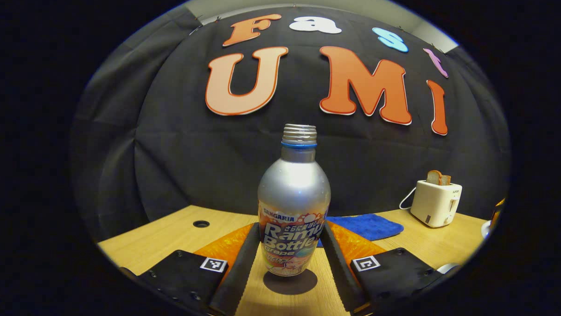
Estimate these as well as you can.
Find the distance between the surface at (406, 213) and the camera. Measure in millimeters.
392 mm.

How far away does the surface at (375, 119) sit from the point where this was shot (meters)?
0.380 m.

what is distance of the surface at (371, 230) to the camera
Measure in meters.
0.285 m.

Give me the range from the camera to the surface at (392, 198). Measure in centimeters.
44.0 cm.

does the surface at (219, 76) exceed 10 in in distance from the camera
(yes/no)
Yes.

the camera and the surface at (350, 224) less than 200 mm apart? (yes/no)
No.

